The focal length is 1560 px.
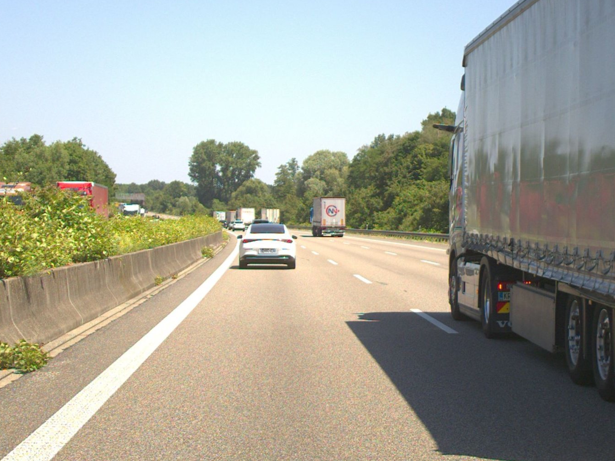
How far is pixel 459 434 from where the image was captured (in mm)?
11218

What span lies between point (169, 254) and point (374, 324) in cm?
1712

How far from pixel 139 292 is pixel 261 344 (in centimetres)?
1093

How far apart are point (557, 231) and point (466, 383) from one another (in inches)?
81.4

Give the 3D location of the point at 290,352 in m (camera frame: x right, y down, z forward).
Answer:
(-0.19, 1.38, 17.78)

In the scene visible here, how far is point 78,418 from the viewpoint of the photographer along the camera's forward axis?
38.6ft

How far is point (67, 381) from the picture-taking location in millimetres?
14394

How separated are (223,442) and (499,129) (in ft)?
34.9

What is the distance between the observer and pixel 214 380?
14.6m

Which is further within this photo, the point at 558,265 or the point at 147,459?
the point at 558,265

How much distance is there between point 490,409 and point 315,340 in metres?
7.17

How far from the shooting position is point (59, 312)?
19.8 meters

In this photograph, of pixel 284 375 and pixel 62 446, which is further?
pixel 284 375

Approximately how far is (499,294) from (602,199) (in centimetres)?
697

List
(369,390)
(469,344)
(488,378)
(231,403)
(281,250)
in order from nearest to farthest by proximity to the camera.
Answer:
1. (231,403)
2. (369,390)
3. (488,378)
4. (469,344)
5. (281,250)

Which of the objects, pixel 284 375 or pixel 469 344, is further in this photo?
pixel 469 344

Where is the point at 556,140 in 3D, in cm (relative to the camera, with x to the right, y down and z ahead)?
(253, -91, 1589)

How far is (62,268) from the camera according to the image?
1891 centimetres

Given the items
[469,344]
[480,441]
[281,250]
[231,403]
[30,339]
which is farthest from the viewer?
[281,250]

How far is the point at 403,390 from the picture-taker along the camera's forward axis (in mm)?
13888

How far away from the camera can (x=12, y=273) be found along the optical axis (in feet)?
57.4

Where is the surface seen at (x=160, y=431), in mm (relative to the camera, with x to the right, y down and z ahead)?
(-1044, 1417, 11101)

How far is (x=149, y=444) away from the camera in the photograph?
1042cm
